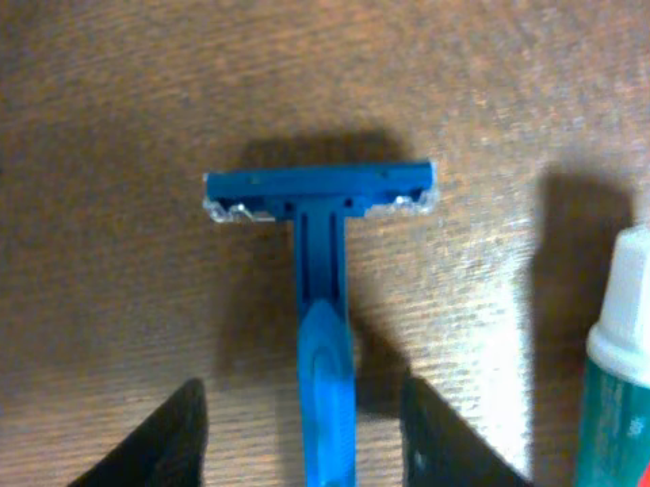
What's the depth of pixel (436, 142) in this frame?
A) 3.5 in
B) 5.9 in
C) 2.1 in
A

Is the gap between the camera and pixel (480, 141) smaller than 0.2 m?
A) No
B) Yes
B

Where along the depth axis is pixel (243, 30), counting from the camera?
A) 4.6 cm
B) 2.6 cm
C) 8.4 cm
C

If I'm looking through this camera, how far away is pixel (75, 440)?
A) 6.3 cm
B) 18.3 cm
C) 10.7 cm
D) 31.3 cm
C

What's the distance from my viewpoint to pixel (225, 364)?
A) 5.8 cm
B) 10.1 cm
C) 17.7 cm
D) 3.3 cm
B

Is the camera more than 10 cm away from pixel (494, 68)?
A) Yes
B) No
B

